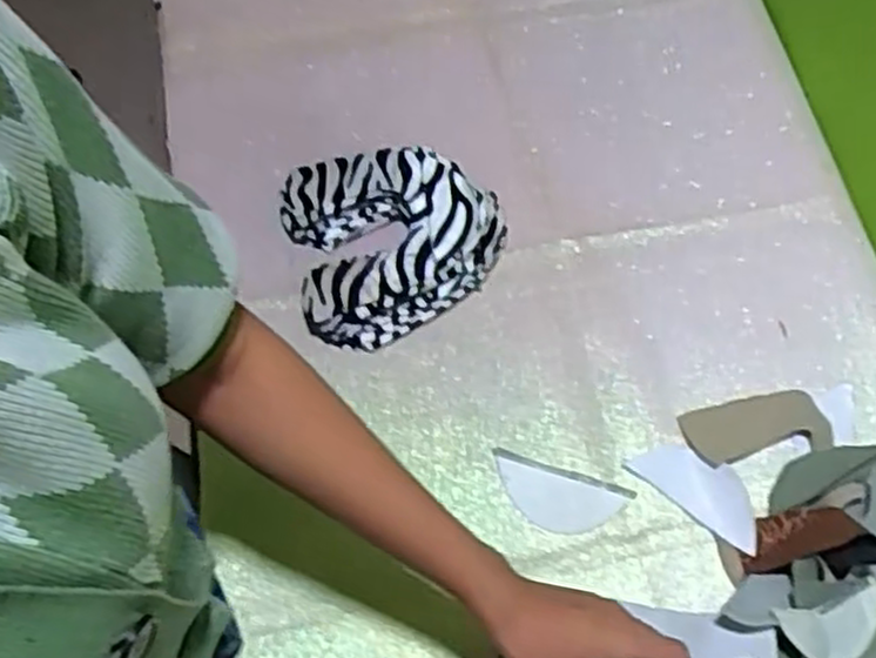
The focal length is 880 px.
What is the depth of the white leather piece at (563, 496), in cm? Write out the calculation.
Endpoints: (492, 450), (635, 495)
Real span ~ 11.7 cm
Apparent span = sqrt((635 - 492)**2 + (495 - 450)**2) = 150 px
Distance from the camera = focal length * real span / apparent span = 880 * 11.7 / 150 = 68.6 cm
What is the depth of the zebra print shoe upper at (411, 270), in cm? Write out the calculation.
Endpoints: (282, 225), (507, 227)
Real span ~ 19.2 cm
Apparent span = sqrt((507 - 282)**2 + (227 - 225)**2) = 225 px
Distance from the camera = focal length * real span / apparent span = 880 * 19.2 / 225 = 75.1 cm
